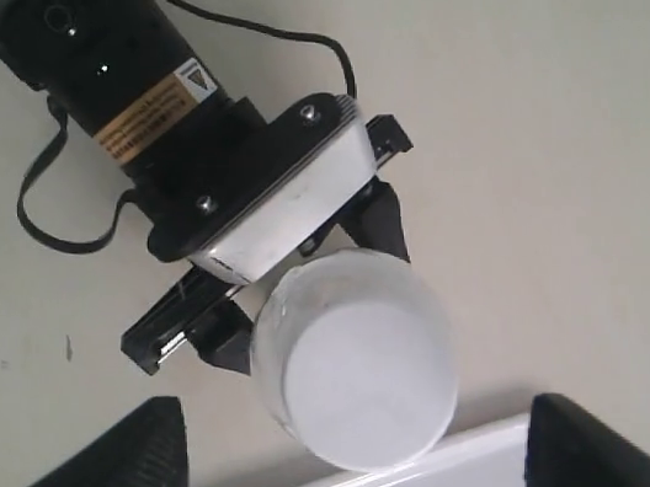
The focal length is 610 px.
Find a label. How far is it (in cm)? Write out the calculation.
Pixel: (172, 98)
Edge pixels: (108, 152), (206, 71)
Span in the image = sqrt((206 - 108)^2 + (152 - 71)^2) = 127 px
Real span ≈ 5.3 cm
Depth = focal length * real span / span in the image = 610 * 5.3 / 127 = 25.5 cm
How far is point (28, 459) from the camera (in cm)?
32.1
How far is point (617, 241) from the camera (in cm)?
40.9
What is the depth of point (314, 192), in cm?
19.9
